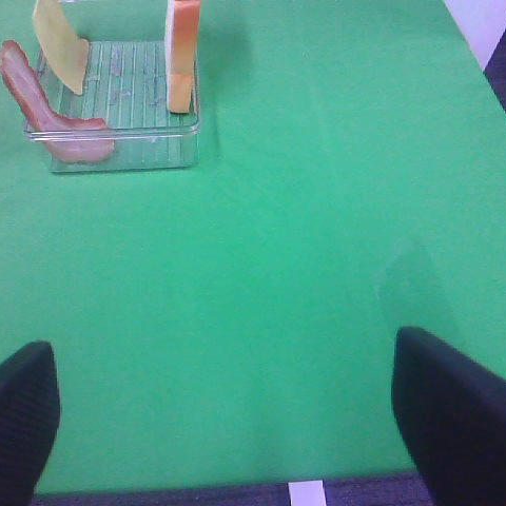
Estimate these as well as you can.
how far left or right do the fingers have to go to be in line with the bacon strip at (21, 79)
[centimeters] Around 13.8 cm to the left.
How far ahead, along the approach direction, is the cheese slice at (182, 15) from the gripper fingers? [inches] About 12.5 in, forward only.
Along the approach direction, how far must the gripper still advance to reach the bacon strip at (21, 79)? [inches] Something like 12.1 in.
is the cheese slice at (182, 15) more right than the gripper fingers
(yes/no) no
